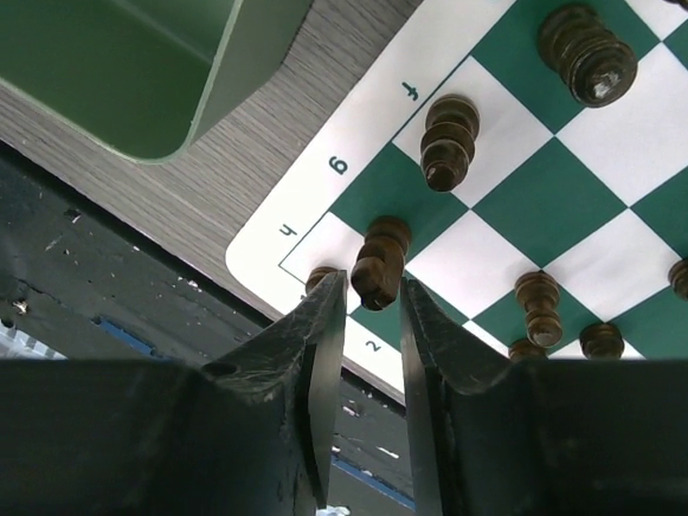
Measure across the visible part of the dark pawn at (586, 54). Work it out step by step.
Physical span ≈ 1.4 cm
Opposite edges: (562, 79), (610, 32)
Span in pixels = sqrt((610 - 562)^2 + (79 - 32)^2) = 67 px
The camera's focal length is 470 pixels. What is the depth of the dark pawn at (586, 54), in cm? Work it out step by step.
Distance = focal length * physical span / span in pixels = 470 * 1.4 / 67 = 9.8 cm
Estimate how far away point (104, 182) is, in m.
0.187
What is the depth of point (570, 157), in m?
0.147
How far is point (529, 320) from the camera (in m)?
0.161
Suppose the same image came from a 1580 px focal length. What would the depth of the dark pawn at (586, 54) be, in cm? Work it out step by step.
Distance = focal length * physical span / span in pixels = 1580 * 1.4 / 67 = 33.0 cm
